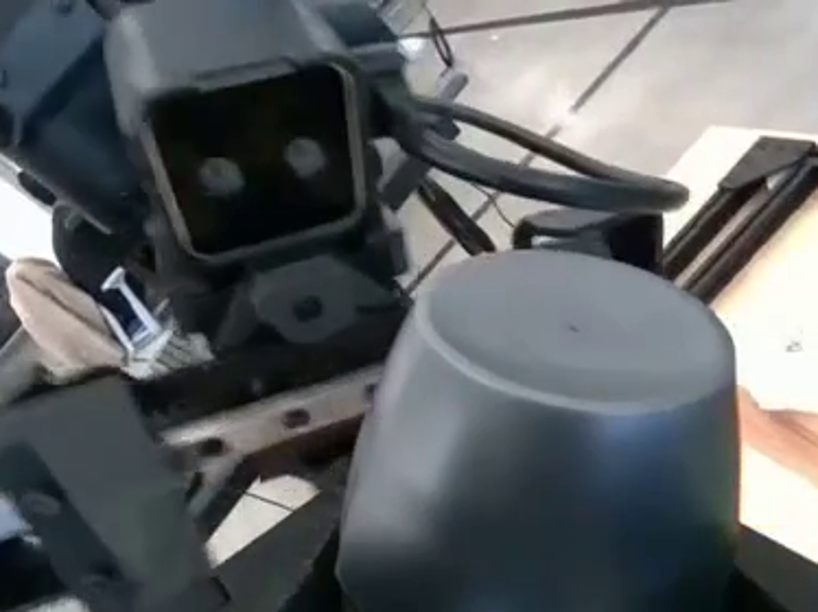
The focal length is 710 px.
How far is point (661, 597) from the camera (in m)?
0.07
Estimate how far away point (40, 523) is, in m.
0.14
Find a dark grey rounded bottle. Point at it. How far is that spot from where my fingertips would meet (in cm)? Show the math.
Where the fingertips would meet: pixel (504, 516), depth ≈ 10.9 cm
Dark grey rounded bottle: pixel (539, 532), depth ≈ 7.2 cm
Forward = object depth - fingertip depth = 7.2 - 10.9 = -3.7 cm
Right of the fingertips ≈ 0.0 cm
Down from the fingertips ≈ -0.5 cm
Distance = sqrt(forward^2 + right^2 + down^2) = sqrt((-3.7)^2 + 0.0^2 + (-0.5)^2) = 3.7 cm
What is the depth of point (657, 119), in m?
2.40
